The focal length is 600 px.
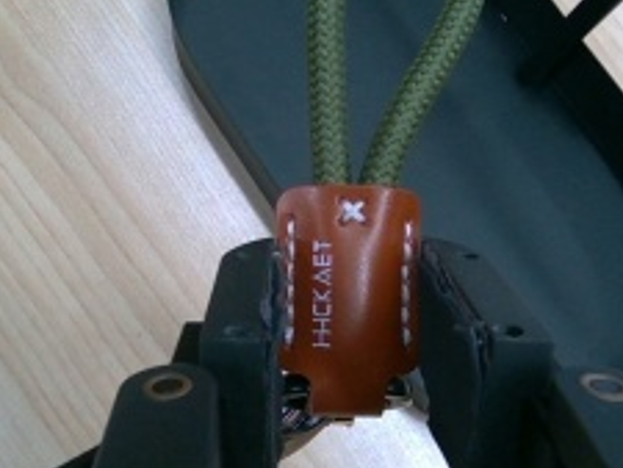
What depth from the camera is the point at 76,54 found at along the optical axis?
26.7 centimetres

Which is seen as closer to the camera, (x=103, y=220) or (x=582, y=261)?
(x=103, y=220)

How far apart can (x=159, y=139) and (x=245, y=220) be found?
0.170ft

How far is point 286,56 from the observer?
0.28 meters

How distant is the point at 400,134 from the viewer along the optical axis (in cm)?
10.1

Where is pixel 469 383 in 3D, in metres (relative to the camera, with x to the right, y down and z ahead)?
(0.020, 0.019, 0.077)

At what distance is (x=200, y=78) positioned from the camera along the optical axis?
246mm

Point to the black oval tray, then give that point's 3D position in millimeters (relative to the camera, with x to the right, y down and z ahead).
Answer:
(599, 173), at (136, -29, 287)

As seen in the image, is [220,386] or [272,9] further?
[272,9]

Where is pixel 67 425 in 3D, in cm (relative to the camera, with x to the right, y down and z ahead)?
(-9.6, 7.5, 23.1)

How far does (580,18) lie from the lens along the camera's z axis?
0.25m

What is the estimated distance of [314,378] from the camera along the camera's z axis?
93mm

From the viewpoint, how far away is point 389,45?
0.952ft

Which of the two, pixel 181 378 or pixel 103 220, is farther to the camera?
pixel 103 220

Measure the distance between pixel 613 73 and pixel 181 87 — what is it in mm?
212

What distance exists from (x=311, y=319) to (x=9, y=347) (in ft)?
0.61

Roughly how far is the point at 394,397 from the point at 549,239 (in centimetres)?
20.7

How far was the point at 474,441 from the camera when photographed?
0.250ft
